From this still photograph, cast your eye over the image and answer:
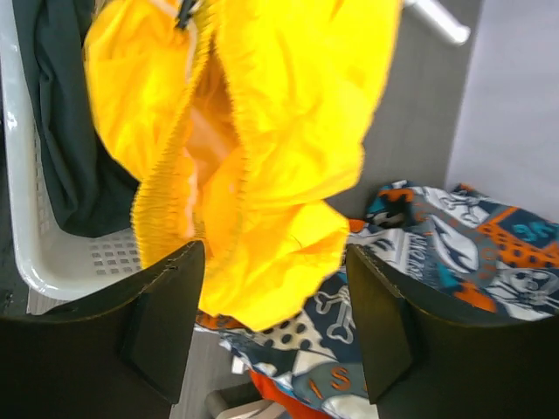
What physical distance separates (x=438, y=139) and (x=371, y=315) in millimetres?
670

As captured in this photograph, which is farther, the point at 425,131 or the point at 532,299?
the point at 425,131

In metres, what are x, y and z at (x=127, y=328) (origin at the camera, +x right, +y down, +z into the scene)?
(-0.034, 0.026, 0.075)

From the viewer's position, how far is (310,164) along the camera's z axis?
0.898 ft

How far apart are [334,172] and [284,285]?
0.112m

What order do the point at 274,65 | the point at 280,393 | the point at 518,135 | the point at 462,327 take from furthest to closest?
1. the point at 518,135
2. the point at 280,393
3. the point at 274,65
4. the point at 462,327

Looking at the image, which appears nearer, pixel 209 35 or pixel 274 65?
pixel 209 35

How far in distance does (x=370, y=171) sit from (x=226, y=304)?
38.0 cm

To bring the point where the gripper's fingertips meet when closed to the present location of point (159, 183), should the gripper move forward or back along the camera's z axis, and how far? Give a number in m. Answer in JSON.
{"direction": "forward", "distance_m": 0.056}

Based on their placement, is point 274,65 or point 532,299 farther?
point 532,299

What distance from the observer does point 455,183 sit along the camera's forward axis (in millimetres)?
724

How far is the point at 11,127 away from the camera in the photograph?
0.219m

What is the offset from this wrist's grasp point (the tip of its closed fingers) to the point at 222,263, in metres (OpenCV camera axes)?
(-0.042, 0.024, 0.115)

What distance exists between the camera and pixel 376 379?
0.104m

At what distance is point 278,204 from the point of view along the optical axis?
292 millimetres

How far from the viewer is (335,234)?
34.1cm

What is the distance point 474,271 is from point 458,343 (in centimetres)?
47.9

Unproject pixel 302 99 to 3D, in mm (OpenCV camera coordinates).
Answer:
(17, -83, 259)

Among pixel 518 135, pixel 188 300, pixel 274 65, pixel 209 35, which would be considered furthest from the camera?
pixel 518 135

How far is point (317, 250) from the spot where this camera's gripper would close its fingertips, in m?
0.182

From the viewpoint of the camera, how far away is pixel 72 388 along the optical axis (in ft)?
0.198

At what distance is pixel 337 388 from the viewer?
27.6cm

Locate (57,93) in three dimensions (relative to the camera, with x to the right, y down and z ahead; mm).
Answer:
(-150, -77, 226)

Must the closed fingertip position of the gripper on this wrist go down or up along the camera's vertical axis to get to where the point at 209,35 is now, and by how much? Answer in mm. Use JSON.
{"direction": "up", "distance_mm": 125}

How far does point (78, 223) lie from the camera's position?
30.5cm

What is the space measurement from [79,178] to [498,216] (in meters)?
0.595

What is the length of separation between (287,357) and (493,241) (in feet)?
1.239
